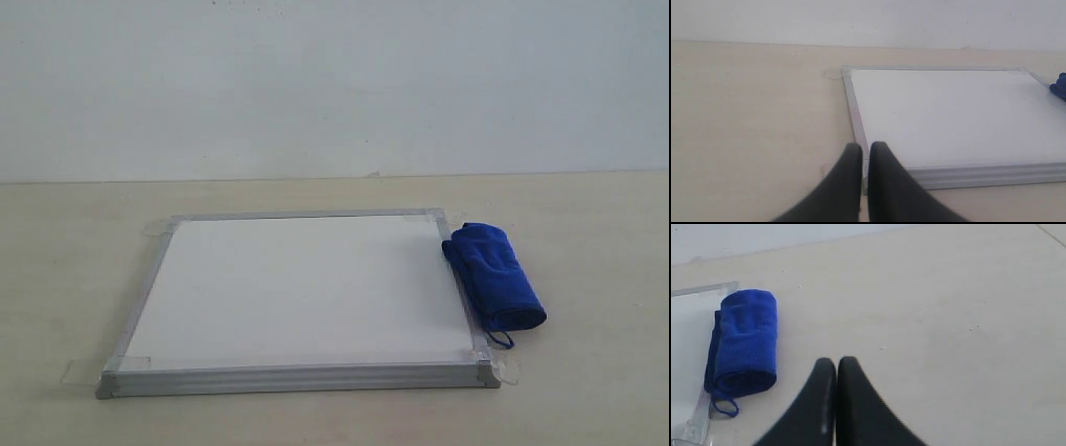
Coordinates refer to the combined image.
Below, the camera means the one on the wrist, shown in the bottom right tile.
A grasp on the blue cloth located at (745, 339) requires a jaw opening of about 80mm.
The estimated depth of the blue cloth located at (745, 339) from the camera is 413mm.
